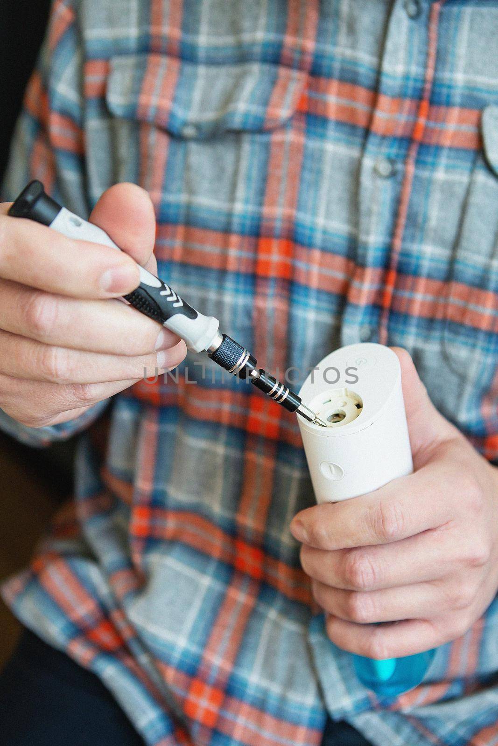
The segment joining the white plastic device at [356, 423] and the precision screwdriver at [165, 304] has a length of 9.9 centimeters.
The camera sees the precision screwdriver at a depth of 37.0 centimeters.
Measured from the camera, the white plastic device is 37.1 centimeters away.
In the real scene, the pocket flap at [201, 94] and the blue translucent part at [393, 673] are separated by 34.0 centimeters, point to point.
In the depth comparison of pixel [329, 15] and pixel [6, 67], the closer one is pixel [329, 15].
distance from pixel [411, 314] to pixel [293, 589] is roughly 18.0 centimeters
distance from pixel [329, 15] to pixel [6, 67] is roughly 22.2 centimeters
